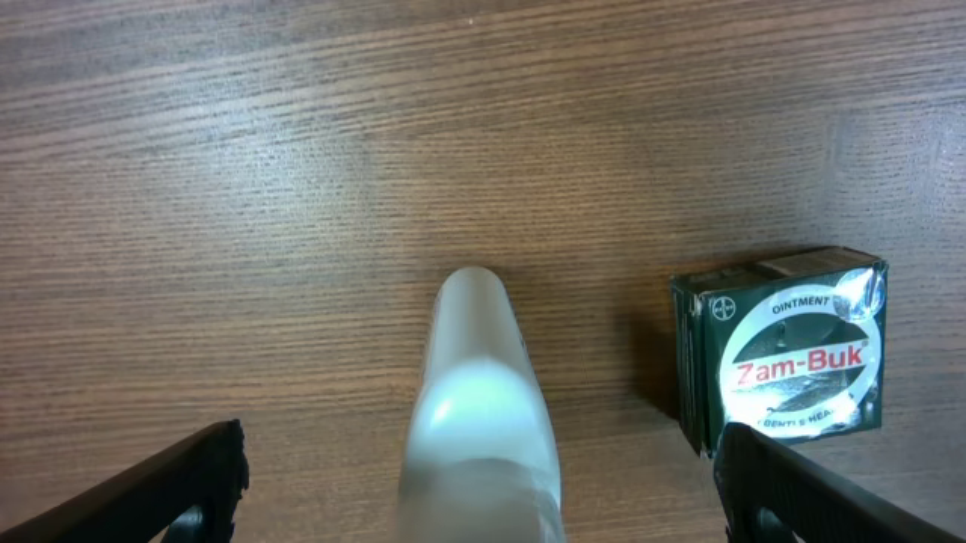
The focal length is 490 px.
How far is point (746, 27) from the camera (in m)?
0.17
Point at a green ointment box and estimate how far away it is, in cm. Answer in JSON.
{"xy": [779, 317], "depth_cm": 16.0}
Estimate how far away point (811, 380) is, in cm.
16.6
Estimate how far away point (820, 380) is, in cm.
16.6
